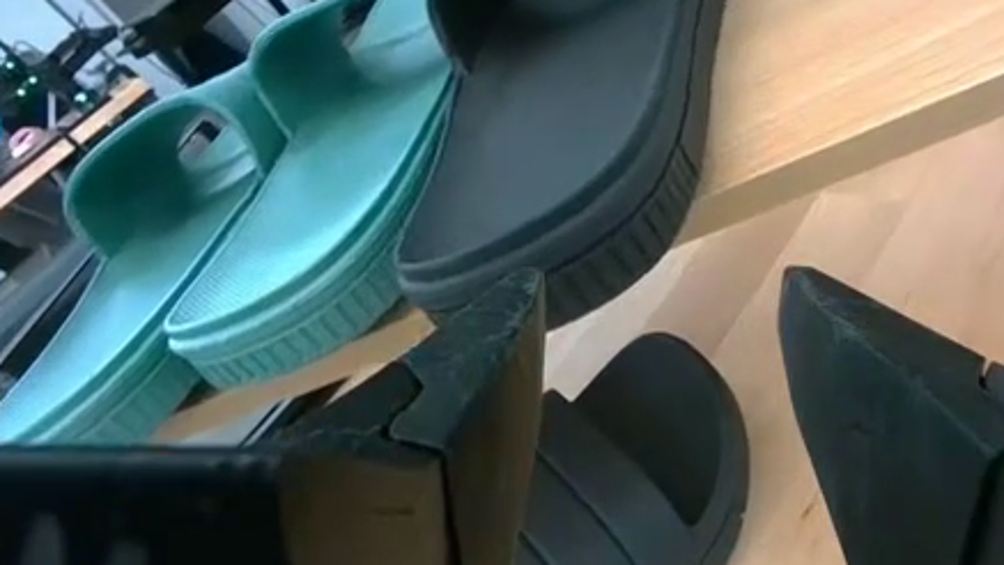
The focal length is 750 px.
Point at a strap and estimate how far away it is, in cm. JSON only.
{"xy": [136, 187], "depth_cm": 32.6}
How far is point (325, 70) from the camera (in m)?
0.32
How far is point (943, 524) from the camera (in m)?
0.07
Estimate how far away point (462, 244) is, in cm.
17.3
